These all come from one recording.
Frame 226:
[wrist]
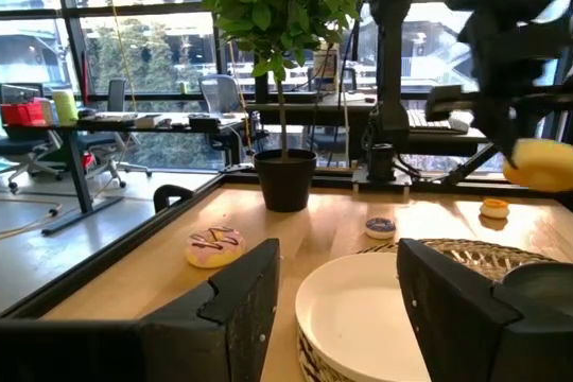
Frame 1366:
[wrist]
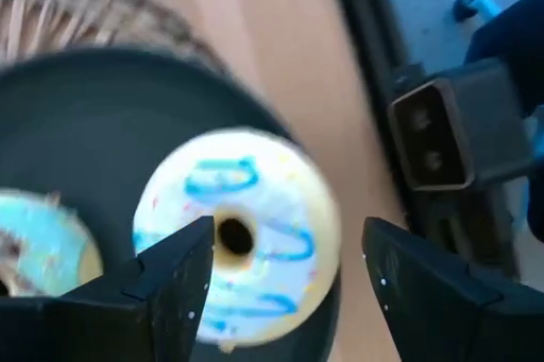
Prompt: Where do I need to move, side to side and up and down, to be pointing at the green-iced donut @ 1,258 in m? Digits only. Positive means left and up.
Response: (0.098, -0.011)

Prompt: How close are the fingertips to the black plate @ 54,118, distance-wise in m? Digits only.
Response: 0.116

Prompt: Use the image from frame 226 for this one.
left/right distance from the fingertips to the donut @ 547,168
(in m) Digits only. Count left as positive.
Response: -0.226

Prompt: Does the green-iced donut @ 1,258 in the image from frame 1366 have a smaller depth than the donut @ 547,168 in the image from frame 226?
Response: yes

